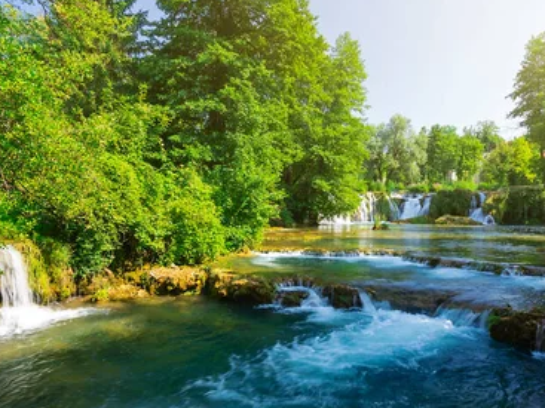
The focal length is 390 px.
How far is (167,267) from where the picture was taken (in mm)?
11101

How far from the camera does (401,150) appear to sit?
5471 centimetres

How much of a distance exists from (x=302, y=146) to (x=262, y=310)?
17.4 m

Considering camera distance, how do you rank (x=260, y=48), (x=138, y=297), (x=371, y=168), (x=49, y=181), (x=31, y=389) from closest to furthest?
(x=31, y=389) < (x=49, y=181) < (x=138, y=297) < (x=260, y=48) < (x=371, y=168)

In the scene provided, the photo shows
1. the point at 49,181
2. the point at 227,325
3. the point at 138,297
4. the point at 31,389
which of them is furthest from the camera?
the point at 138,297

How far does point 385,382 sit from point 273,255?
970cm

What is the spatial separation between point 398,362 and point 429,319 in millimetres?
2431

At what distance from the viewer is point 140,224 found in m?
10.4

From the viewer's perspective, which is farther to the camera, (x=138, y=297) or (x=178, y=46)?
(x=178, y=46)

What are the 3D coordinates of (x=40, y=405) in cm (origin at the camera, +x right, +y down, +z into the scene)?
(-294, 258, 490)

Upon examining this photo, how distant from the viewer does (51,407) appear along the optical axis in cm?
486

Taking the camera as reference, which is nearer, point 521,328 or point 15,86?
point 15,86

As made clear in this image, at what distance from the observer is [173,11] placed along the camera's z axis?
20.2 metres

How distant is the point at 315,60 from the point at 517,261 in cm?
1689

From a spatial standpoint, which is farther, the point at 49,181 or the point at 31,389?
the point at 49,181

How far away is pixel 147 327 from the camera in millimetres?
7916

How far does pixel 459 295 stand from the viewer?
28.5ft

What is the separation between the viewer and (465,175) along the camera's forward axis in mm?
60739

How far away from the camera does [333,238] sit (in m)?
20.8

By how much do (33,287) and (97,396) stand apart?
15.9 ft

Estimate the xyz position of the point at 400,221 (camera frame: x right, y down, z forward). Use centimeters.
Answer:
(1216, 175, 3645)

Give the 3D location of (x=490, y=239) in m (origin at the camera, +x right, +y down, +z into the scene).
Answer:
(11.56, 1.91, 20.16)

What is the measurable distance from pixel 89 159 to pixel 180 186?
569cm
